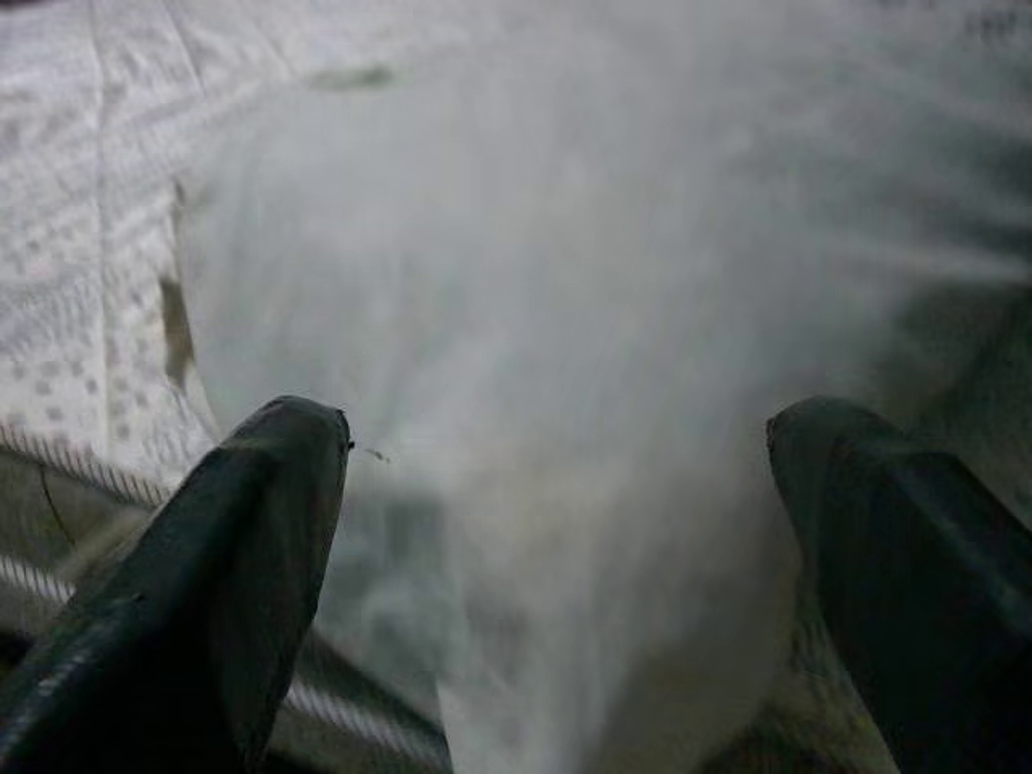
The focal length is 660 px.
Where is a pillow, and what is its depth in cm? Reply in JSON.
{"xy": [549, 291], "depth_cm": 18.2}
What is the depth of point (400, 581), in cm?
19.0
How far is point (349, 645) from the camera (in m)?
0.226
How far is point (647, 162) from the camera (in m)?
0.206
